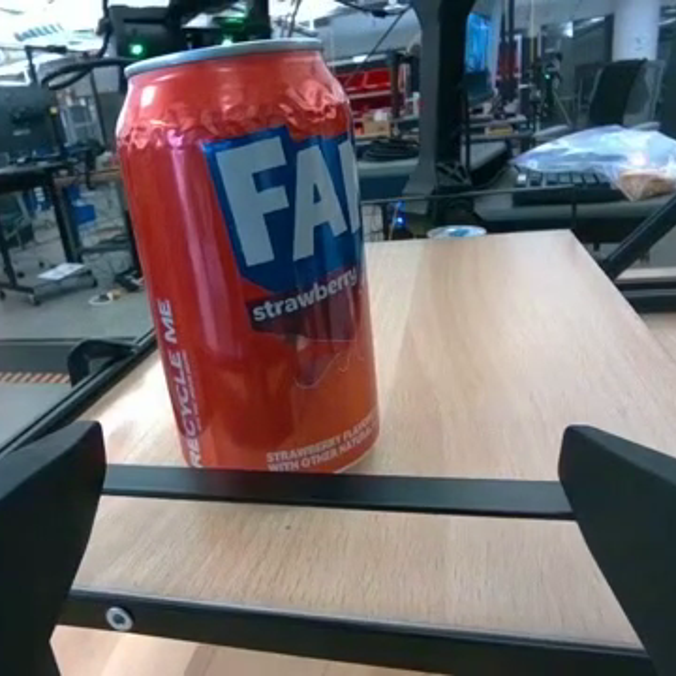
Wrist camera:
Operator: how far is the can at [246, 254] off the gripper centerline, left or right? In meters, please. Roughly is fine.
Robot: 0.02 meters to the left.
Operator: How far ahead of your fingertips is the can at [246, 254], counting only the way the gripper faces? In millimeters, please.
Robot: Approx. 56 millimeters.
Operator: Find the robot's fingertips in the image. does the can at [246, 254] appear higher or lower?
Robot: Higher.
